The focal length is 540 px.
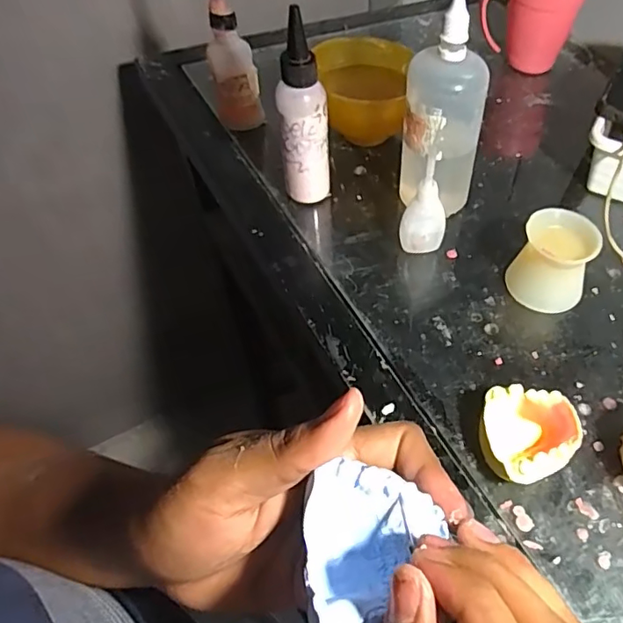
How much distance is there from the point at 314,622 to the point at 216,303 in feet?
2.571

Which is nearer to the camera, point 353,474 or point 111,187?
point 353,474

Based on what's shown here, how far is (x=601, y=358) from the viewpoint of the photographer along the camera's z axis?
37.0 cm

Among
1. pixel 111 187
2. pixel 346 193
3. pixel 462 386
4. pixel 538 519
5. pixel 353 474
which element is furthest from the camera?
pixel 111 187

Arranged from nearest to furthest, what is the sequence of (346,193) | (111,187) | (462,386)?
(462,386)
(346,193)
(111,187)

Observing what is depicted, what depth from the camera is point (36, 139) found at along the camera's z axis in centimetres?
73.8

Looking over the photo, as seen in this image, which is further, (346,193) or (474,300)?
(346,193)

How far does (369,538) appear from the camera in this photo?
211 mm

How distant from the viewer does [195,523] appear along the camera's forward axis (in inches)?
8.19

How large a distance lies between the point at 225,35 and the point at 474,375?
351mm

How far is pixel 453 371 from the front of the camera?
375 millimetres

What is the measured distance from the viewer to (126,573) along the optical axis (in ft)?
0.919

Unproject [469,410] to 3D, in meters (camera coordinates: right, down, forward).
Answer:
(0.110, 0.069, 0.355)

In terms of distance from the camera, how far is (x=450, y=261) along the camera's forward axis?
1.436 feet

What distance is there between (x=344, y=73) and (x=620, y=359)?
14.46 inches

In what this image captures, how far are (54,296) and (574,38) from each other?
0.791 meters

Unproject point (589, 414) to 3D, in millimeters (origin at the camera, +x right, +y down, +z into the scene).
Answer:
(193, 71, 342)

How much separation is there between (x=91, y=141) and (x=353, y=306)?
496 mm

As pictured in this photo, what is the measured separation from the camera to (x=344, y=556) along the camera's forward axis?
0.693 ft

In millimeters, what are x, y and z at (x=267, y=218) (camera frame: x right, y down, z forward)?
(-31, -77, 483)

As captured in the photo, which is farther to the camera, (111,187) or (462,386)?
(111,187)

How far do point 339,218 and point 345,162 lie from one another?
0.072m

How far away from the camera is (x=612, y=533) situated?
29.3cm
